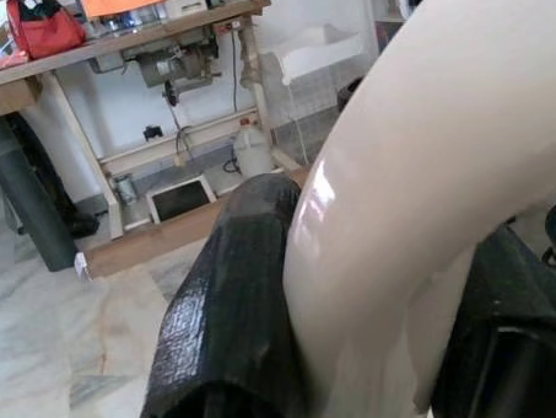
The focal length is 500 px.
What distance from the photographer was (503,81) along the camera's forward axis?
0.061 meters

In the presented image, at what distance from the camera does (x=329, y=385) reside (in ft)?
0.217

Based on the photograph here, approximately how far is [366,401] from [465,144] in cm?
3.7

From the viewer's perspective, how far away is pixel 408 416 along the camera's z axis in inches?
2.86

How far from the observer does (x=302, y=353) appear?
2.57 inches

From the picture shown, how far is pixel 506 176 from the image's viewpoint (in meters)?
0.065

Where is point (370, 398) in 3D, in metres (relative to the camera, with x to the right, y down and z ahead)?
(0.013, 0.026, 0.068)

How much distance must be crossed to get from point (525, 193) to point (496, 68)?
0.057ft

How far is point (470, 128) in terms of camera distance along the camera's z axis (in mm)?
64

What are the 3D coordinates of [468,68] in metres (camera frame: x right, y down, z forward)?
(0.025, -0.018, 0.065)

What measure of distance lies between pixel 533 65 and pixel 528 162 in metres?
0.012

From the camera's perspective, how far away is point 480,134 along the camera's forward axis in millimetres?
63

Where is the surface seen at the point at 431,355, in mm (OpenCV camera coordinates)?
(21, 20, 67)

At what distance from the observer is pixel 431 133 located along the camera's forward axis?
0.068 meters

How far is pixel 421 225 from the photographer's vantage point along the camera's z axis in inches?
2.79
